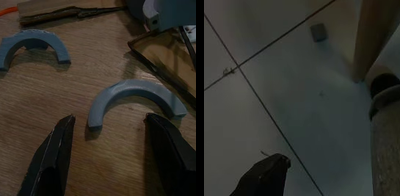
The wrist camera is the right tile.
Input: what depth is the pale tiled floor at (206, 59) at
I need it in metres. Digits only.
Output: 0.669
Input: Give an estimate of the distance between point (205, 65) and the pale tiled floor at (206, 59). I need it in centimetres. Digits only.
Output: 1.3
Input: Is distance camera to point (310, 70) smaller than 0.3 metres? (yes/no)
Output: no
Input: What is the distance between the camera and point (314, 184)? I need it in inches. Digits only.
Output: 25.4
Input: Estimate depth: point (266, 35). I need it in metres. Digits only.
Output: 0.640
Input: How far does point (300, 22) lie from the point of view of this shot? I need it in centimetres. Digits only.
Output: 62.3
